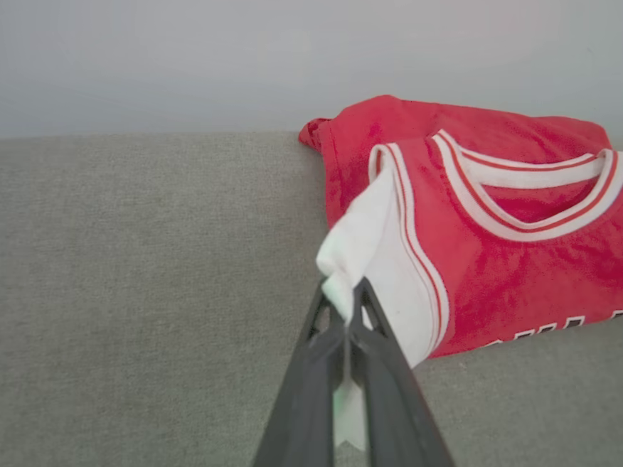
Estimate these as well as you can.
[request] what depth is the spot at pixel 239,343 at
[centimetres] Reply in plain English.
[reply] The depth is 21.8 centimetres.
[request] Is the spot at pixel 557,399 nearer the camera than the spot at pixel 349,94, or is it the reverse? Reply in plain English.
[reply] The spot at pixel 557,399, it seems.
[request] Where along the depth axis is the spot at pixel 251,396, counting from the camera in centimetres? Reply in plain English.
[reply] It's roughly 20.3 centimetres from the lens.
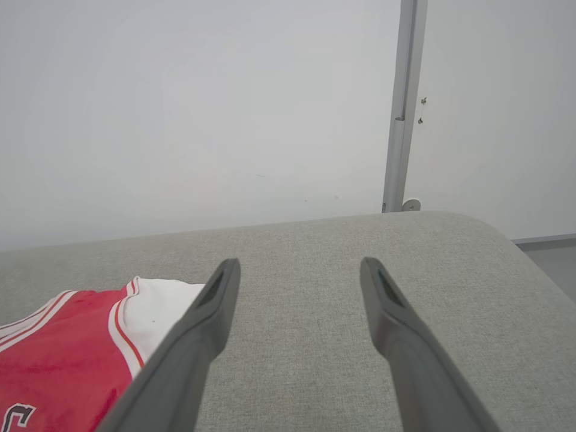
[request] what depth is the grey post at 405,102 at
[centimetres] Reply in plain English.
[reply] The depth is 59.0 centimetres.
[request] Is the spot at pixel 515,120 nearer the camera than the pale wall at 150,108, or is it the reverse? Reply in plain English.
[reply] The pale wall at 150,108, it seems.
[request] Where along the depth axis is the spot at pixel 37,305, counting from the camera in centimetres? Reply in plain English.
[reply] It's roughly 35.4 centimetres from the lens.
